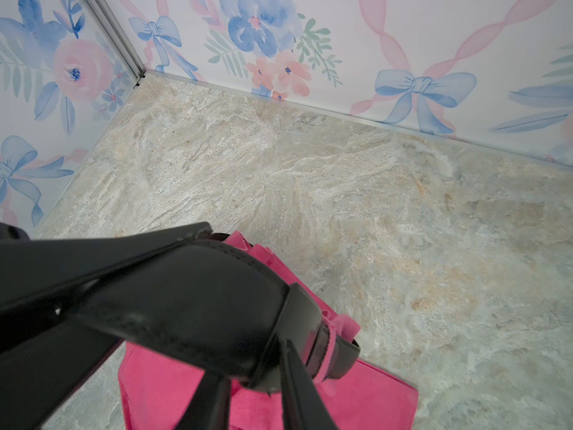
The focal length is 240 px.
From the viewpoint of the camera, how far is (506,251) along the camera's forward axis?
0.41 meters

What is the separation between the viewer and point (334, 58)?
0.45 metres

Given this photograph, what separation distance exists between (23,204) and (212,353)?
70.4 centimetres

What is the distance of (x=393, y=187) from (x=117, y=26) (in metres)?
0.72

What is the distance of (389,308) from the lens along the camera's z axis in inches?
15.25

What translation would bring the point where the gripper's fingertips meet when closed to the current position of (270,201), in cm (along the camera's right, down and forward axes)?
(-2.3, -7.5, 36.5)

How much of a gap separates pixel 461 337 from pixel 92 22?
0.92m

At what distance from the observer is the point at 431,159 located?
0.48 m

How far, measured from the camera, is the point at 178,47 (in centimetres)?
54.0

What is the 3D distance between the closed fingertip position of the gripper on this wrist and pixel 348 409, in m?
0.33

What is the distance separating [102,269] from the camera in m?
0.07

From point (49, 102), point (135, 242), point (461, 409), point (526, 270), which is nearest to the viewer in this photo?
point (135, 242)

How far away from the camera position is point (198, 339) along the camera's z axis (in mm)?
67

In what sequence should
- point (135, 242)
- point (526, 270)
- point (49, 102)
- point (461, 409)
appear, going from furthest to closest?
point (49, 102)
point (526, 270)
point (461, 409)
point (135, 242)

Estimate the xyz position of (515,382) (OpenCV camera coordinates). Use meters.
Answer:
(0.297, 0.204, 0.353)

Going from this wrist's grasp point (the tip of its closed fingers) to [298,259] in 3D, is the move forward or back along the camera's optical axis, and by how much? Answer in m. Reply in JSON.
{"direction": "forward", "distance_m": 0.323}

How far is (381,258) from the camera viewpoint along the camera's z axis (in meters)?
0.41

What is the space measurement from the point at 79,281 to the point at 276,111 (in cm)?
53.1

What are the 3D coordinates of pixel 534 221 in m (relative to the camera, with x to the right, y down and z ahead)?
(0.388, 0.010, 0.430)

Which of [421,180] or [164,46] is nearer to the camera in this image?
[421,180]

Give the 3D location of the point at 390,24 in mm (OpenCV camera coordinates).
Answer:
(153, -266, 381)

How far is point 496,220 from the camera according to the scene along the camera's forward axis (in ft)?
1.42

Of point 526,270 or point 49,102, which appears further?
point 49,102

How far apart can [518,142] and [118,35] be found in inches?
34.74

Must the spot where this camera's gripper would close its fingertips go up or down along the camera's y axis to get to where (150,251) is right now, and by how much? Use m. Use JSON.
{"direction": "up", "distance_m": 0.040}

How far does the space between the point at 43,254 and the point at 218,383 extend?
5.9 centimetres
